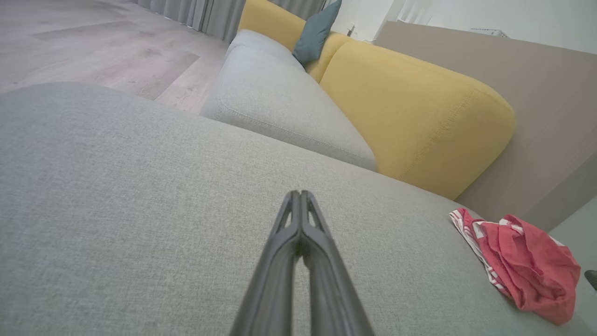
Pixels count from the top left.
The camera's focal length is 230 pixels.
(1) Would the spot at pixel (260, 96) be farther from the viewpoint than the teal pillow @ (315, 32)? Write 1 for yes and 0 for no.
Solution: 0
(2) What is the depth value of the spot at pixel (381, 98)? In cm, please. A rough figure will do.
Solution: around 90 cm
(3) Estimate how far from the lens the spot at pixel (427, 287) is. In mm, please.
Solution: around 274 mm
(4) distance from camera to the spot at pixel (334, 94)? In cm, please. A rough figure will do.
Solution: around 130 cm
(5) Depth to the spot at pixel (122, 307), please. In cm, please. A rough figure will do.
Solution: around 14 cm
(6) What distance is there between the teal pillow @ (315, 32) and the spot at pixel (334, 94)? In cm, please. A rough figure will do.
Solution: around 73 cm
